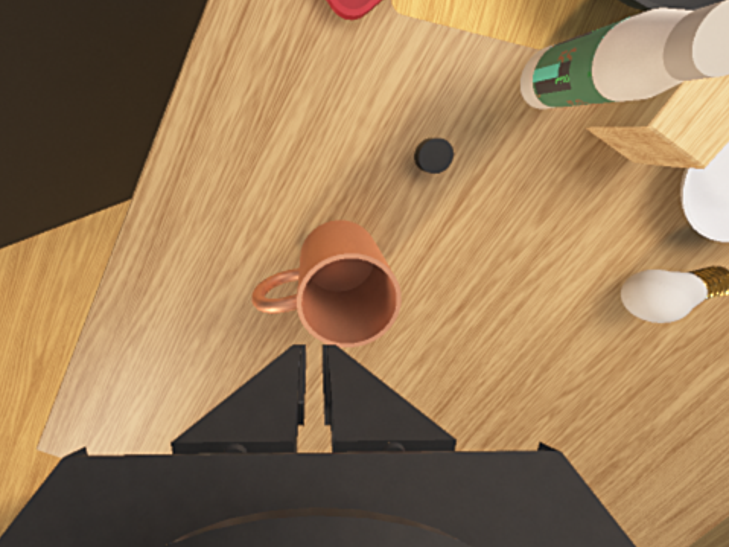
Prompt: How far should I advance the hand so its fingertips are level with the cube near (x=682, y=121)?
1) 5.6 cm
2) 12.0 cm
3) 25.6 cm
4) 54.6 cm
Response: 2) 12.0 cm

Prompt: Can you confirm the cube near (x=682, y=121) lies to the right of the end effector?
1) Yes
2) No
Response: 1) Yes

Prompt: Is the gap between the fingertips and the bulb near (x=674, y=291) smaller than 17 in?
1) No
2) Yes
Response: 2) Yes

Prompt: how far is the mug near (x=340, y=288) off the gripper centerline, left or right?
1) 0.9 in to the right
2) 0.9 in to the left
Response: 1) 0.9 in to the right

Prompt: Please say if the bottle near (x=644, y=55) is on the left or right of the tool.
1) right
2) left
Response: 1) right

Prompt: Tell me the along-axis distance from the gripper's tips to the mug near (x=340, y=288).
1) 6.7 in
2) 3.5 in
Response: 1) 6.7 in

